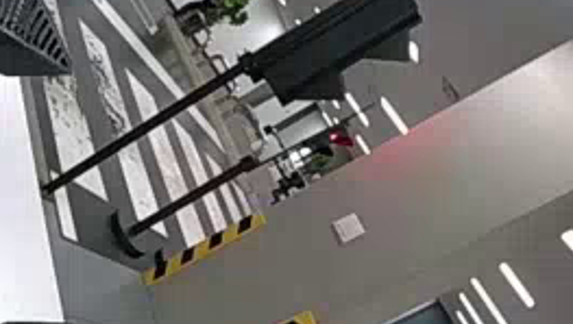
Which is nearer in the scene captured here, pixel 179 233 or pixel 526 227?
pixel 526 227

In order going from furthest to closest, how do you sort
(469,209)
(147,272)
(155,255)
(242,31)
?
(242,31)
(155,255)
(147,272)
(469,209)

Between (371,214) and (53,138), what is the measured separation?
1801 mm

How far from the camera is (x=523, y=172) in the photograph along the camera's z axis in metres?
2.313

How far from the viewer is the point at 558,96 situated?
8.000ft

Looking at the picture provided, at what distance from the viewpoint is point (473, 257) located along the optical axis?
97.44 inches

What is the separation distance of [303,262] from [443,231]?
0.686m

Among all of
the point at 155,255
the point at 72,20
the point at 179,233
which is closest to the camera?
the point at 155,255

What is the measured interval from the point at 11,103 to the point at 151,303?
201.2 centimetres

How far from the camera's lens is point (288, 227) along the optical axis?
253.9 cm

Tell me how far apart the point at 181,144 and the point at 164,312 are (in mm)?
3155

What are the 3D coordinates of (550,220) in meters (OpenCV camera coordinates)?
(1.316, 0.302, 2.492)

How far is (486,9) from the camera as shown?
344.9cm

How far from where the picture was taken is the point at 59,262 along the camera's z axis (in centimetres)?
198.7

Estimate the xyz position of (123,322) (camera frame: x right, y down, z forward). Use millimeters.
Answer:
(-798, 786, 2191)

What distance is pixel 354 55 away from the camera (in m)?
2.140

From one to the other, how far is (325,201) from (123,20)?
4.747 meters

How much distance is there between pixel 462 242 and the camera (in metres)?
2.243

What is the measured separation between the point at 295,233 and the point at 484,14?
7.089ft

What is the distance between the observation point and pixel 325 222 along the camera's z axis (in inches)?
97.90

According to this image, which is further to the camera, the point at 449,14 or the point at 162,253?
the point at 449,14

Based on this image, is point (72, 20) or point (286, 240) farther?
point (72, 20)

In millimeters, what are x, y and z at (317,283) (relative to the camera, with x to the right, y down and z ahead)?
(147, 610, 2348)
